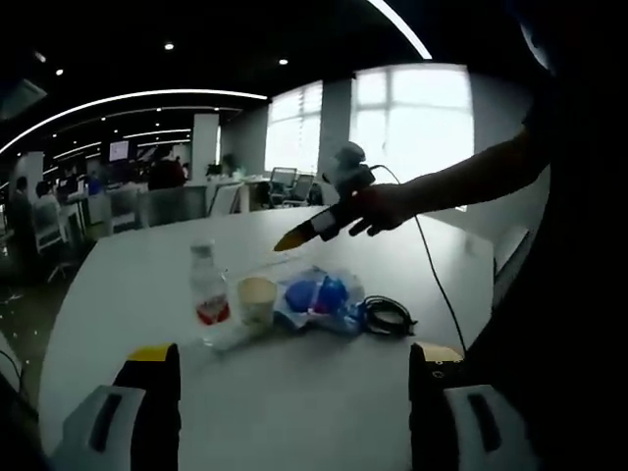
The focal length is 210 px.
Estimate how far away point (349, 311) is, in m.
0.38
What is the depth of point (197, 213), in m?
1.08
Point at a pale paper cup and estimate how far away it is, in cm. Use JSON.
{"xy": [256, 300], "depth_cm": 30.1}
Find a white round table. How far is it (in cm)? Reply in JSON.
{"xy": [324, 413], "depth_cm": 20.0}
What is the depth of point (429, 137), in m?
1.72
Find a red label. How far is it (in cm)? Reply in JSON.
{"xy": [214, 315], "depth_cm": 26.8}
